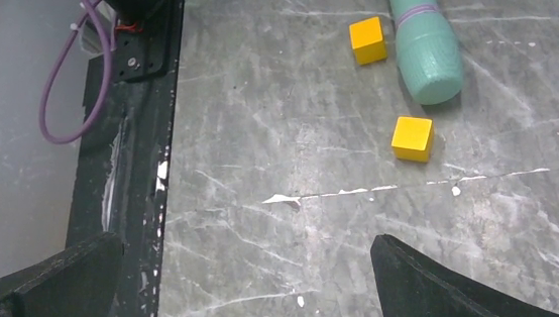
Question: How far apart are the spot at pixel (15, 316) and the spot at pixel (100, 226) in real space, point to point? Reply in plain English.
Answer: Just about 14.6 inches.

Question: Estimate the camera's range to the spot at pixel (132, 34). Reply in plain English.
Answer: It's roughly 19.9 inches from the lens.

Question: Distance between the spot at pixel (308, 136) and the spot at pixel (226, 100) please
Reply in plain English.
Answer: I'd say 3.9 inches.

Question: Tell me how far into the scene the spot at pixel (308, 136) sits, measured from the camera. Reply in plain English.
Answer: 15.2 inches.

Question: How far are the spot at pixel (227, 270) and the spot at pixel (440, 43) from each other? Reply in plain English.
Answer: About 9.6 inches apart.

Question: How far away from the viewer does the spot at pixel (440, 43) sit? Reply in plain English.
Answer: I'd estimate 12.9 inches.

Question: Distance of the spot at pixel (227, 270) from the lens? Reply in plain English.
Answer: Roughly 14.5 inches.

Question: I want to know how far the spot at pixel (226, 100) is from the camera. Reply in plain English.
Answer: Roughly 17.1 inches from the viewpoint.

